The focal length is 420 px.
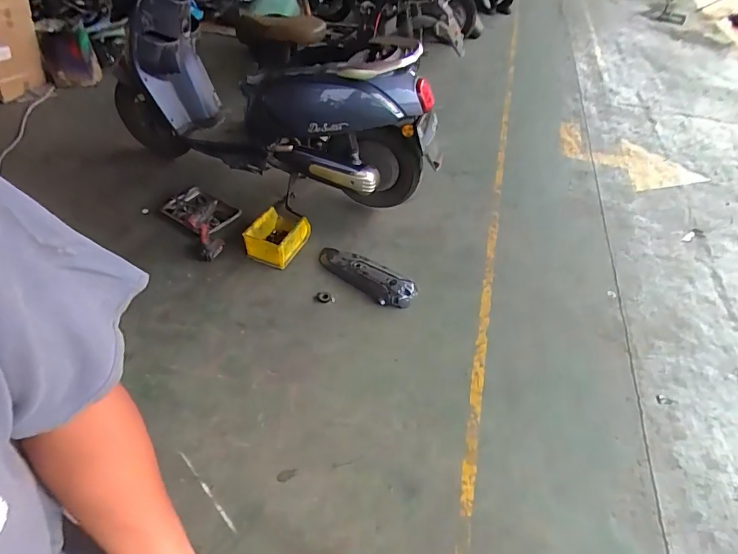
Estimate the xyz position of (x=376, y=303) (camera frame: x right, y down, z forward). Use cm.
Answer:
(3.4, 11.6, 181.0)

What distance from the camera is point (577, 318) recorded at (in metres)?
1.776

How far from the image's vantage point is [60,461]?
34.5 centimetres

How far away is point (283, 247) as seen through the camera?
1.901m

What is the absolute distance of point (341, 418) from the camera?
1.437 m

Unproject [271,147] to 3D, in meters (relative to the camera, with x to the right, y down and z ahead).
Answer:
(-0.447, -0.594, 1.932)

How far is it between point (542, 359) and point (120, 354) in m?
1.603

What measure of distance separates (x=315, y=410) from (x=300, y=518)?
33.2cm

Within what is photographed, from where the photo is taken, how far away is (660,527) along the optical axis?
1.255 meters

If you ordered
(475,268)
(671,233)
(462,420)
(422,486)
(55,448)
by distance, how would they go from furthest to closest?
(671,233), (475,268), (462,420), (422,486), (55,448)

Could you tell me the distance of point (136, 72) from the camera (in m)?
1.984

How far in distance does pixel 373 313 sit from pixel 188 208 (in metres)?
1.110

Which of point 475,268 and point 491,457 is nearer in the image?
point 491,457

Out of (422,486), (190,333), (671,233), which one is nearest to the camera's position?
(422,486)

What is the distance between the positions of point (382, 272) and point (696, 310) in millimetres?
1353

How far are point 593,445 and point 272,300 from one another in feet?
4.314

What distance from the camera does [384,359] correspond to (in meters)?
1.615

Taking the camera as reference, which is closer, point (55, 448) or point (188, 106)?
point (55, 448)

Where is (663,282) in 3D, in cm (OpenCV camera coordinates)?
(133.5, 2.5, 191.0)

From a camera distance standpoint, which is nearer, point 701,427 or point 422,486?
point 422,486

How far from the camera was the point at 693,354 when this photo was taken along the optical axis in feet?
5.496

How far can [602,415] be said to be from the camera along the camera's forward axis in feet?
4.899

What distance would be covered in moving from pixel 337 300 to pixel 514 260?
83.5 centimetres
